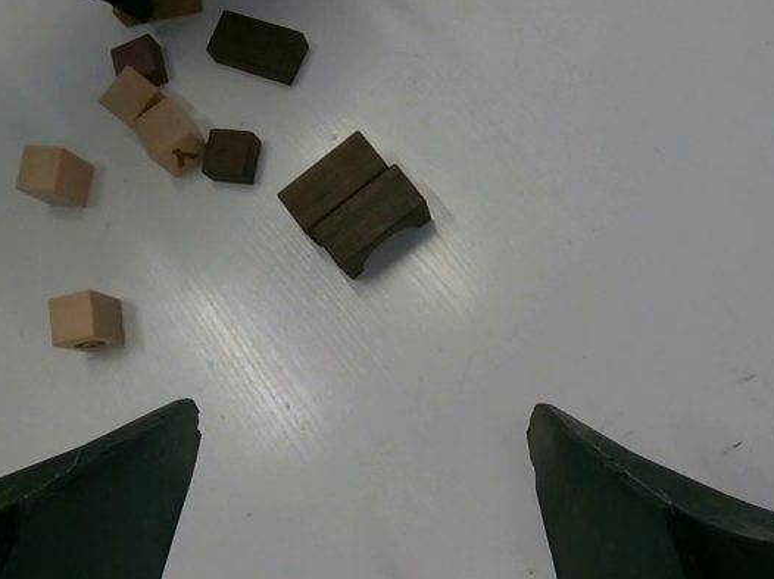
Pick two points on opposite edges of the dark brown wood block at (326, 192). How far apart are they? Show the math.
Physical span ≈ 5.9 cm
Opposite edges: (294, 219), (376, 152)
Span in pixels = sqrt((376 - 294)^2 + (219 - 152)^2) = 106 px
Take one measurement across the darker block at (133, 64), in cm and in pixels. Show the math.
Physical span ≈ 3.2 cm
Opposite edges: (114, 69), (162, 57)
Span in pixels = sqrt((162 - 114)^2 + (69 - 57)^2) = 49 px
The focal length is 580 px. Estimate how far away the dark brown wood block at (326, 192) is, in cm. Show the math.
Depth = focal length * physical span / span in pixels = 580 * 5.9 / 106 = 32.3 cm
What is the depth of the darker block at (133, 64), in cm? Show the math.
Depth = focal length * physical span / span in pixels = 580 * 3.2 / 49 = 37.9 cm
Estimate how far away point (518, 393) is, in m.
0.317
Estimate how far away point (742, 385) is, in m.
0.295
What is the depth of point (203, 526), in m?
0.343
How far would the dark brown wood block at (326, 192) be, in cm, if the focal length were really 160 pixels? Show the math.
Depth = focal length * physical span / span in pixels = 160 * 5.9 / 106 = 8.9 cm
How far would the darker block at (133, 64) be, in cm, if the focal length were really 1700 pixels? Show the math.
Depth = focal length * physical span / span in pixels = 1700 * 3.2 / 49 = 111.0 cm
